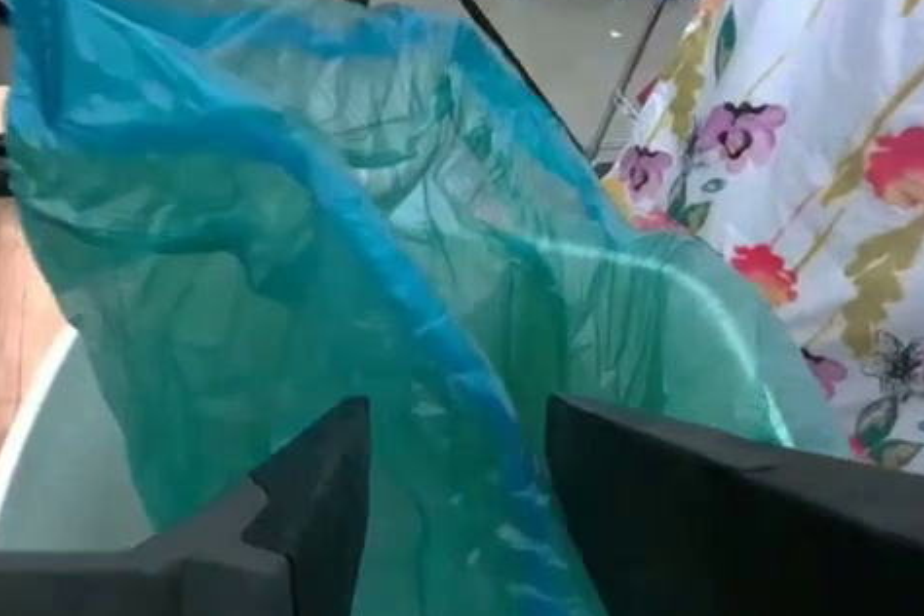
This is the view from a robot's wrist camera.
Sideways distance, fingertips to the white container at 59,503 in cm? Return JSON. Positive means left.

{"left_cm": 10.6}

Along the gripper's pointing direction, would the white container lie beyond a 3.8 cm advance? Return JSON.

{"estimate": true}

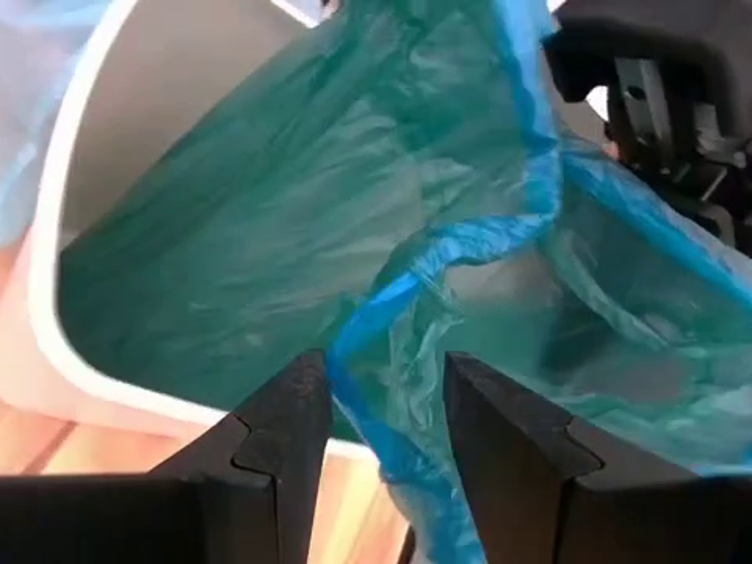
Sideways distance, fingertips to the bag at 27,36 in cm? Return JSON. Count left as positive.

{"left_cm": 19.0}

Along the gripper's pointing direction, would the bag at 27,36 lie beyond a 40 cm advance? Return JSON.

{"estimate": false}

